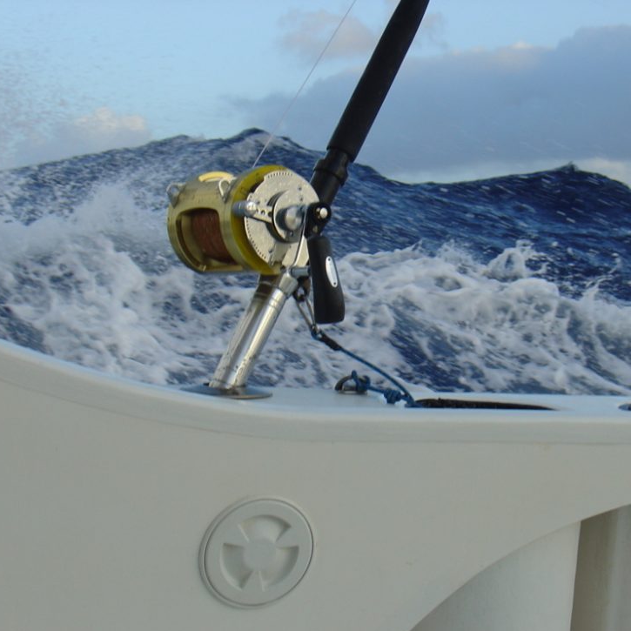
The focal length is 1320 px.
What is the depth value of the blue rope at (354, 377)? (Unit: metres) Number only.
1.49
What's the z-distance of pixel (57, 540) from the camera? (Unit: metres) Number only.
1.14
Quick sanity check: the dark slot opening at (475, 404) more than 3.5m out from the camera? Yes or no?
no
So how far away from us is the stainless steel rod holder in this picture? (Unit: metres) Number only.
1.37
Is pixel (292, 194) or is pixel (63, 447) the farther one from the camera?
pixel (292, 194)
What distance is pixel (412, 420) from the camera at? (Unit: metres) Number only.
1.22
